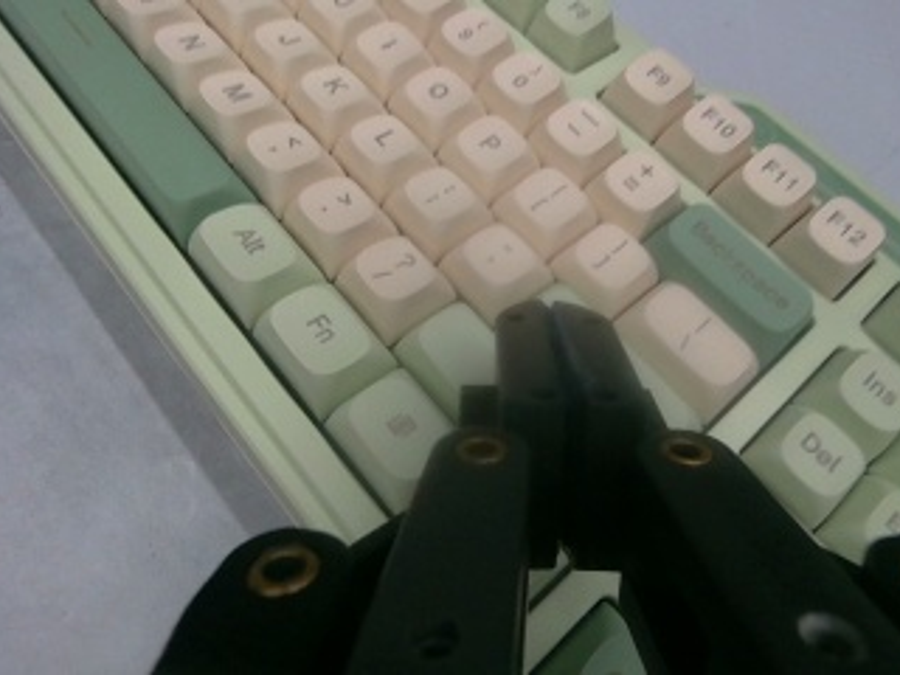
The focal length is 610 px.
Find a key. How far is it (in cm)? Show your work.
Pixel: (395, 139)
Edge pixels: (358, 177), (406, 129)
Size in pixels = √((406 - 358)² + (177 - 129)²) = 68 px
Physical size ≈ 1.5 cm
Depth = focal length · physical size / size in pixels = 610 · 1.5 / 68 = 13.5 cm
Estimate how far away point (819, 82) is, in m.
0.229
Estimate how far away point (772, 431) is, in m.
0.118
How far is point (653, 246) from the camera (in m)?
0.132
